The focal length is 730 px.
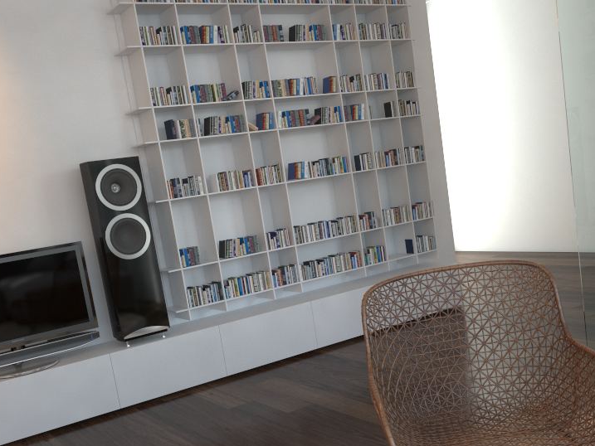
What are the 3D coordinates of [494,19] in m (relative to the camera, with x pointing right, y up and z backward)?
(1.96, 2.02, -7.45)

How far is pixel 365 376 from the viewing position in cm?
385

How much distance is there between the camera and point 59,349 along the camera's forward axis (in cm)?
390

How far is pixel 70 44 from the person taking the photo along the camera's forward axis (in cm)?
419

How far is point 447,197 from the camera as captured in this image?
223 inches

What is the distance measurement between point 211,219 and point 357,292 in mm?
1079

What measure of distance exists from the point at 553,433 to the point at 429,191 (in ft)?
10.5

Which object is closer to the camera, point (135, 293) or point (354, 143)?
point (135, 293)

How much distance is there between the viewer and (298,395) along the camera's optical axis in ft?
12.2

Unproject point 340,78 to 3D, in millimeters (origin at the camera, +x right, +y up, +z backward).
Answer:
(285, 940, -4899)

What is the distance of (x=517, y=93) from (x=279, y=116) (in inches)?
141

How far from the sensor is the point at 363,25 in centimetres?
500

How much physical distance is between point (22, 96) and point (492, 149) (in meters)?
5.06

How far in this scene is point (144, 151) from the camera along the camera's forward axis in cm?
438

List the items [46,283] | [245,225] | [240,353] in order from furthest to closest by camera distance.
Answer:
[245,225], [240,353], [46,283]

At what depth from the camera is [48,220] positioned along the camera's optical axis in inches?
161

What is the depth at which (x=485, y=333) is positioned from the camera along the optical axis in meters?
4.38

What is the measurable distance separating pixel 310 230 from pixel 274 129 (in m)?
0.68

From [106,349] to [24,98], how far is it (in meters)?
1.41

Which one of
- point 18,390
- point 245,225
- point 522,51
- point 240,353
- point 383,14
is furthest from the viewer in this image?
point 522,51

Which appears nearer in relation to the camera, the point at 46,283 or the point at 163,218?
the point at 46,283

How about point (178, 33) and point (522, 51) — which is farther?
point (522, 51)

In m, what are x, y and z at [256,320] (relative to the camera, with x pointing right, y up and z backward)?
(-0.25, -0.58, -4.34)
